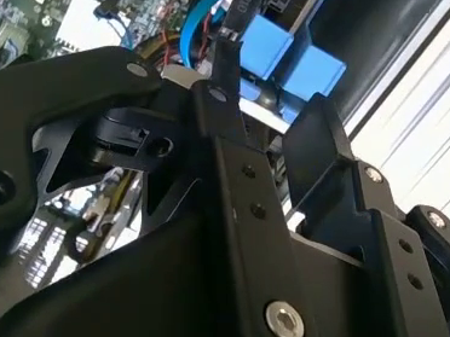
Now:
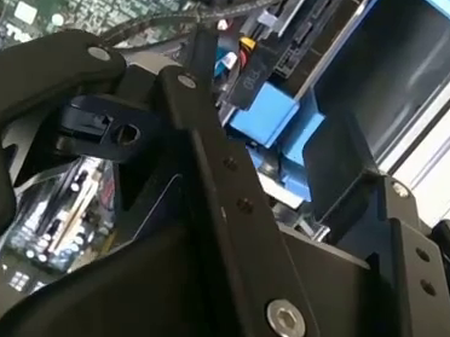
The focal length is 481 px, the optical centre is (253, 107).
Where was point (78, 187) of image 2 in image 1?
hidden
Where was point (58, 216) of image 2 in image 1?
hidden
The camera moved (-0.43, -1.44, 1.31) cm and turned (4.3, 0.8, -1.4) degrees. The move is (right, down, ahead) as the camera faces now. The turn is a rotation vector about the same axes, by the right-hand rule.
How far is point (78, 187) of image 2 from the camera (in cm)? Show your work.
Match in image 1: hidden, so can't triangulate
Estimated depth ≈ 38.2 cm
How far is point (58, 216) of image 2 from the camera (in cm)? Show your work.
Match in image 1: hidden, so can't triangulate
Estimated depth ≈ 39.5 cm
